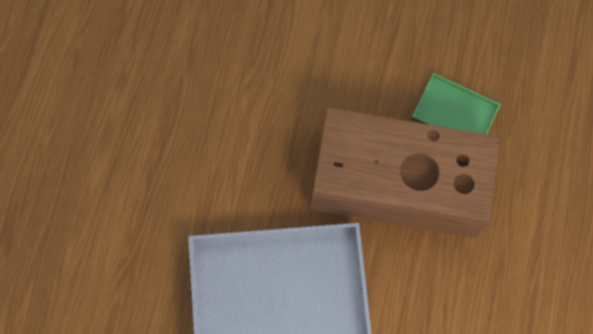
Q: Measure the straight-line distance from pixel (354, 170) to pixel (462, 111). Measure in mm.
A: 199
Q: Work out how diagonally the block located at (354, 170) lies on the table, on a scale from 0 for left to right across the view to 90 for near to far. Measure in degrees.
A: 10
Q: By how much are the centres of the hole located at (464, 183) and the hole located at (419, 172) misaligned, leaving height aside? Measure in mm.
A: 53
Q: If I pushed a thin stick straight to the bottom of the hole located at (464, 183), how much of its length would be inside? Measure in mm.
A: 18
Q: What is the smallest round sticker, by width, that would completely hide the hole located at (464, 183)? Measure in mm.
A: 25
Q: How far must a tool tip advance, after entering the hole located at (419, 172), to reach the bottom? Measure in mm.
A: 25
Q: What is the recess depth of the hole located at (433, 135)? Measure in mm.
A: 7
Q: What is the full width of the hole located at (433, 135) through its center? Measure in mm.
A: 15
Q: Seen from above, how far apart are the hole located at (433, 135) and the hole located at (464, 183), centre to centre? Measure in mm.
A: 68
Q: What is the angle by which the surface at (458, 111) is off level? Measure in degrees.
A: 0
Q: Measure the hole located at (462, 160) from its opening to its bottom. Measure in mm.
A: 22
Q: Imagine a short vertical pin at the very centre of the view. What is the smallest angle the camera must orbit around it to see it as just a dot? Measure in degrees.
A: 19
